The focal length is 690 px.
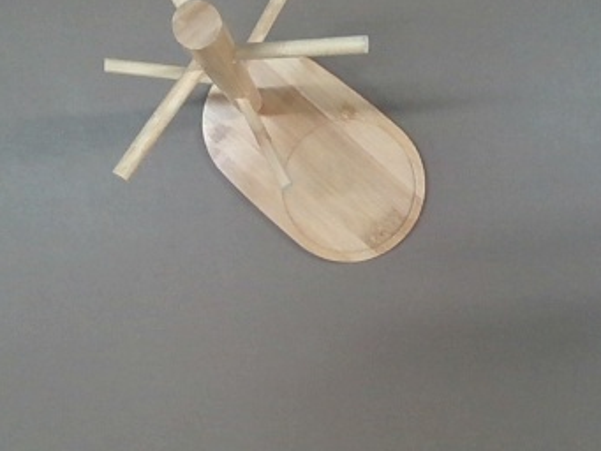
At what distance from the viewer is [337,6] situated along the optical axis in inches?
24.37

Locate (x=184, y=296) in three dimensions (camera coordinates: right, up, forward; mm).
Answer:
(-108, -67, 634)

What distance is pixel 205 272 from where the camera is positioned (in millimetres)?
633

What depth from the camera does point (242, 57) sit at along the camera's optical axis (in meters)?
0.398

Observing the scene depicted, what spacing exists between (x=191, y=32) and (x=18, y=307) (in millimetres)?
404

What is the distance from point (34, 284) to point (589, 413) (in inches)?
21.04

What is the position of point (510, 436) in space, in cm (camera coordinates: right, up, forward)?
(19.9, -20.0, 63.6)

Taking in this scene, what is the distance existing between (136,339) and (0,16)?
317 millimetres

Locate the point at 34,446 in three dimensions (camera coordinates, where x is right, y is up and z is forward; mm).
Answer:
(-253, -210, 644)

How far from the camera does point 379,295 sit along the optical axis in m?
0.631

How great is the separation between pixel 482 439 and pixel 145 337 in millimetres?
331

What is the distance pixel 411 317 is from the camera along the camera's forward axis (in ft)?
2.071

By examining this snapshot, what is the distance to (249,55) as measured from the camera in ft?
1.300

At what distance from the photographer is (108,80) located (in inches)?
24.62

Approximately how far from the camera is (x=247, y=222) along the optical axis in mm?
630

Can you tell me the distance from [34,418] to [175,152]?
285 mm

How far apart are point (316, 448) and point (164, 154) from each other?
30.9cm

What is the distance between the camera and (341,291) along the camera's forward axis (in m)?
0.631
